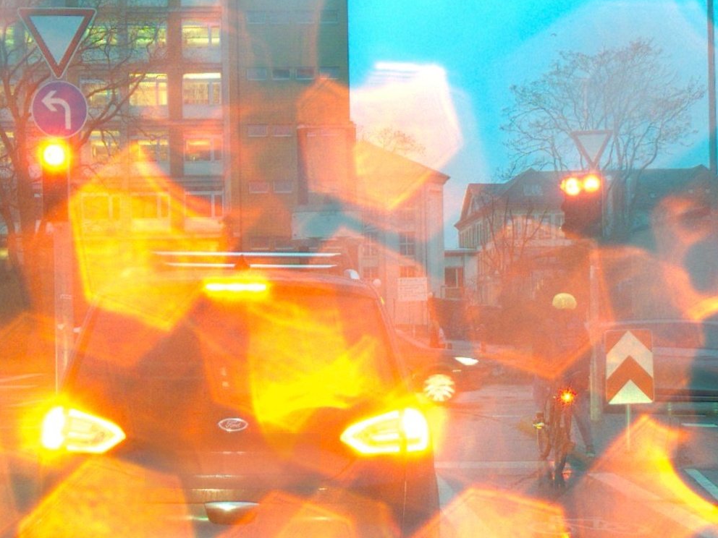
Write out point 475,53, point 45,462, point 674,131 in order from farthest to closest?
point 475,53, point 674,131, point 45,462

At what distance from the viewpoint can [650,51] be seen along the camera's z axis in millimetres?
15444

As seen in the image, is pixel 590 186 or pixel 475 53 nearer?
pixel 590 186

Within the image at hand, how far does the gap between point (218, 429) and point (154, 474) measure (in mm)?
307

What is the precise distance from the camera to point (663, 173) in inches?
611

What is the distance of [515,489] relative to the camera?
41.3 ft

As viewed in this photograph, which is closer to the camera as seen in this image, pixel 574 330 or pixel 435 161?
pixel 574 330

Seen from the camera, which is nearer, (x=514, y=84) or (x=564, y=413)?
(x=564, y=413)

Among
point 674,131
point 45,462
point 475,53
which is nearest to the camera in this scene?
point 45,462

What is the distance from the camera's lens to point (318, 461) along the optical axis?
4.71 metres

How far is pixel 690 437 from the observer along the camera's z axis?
15.1 metres

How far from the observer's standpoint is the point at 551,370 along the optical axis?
12.4 m

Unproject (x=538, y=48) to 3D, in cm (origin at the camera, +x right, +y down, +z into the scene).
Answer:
(236, -277, 1563)

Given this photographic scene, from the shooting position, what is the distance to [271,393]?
186 inches

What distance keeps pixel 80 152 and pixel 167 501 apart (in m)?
8.56

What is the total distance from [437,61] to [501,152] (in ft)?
4.73

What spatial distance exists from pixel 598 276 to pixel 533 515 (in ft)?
8.31

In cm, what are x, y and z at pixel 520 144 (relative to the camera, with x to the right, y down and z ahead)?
(216, -158, 1579)

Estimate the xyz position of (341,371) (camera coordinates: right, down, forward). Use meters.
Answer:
(-0.07, 0.39, 4.68)

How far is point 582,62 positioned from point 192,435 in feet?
29.7

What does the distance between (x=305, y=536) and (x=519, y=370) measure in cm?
825

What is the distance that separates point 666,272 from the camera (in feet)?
41.1

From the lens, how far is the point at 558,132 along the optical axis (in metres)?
12.7
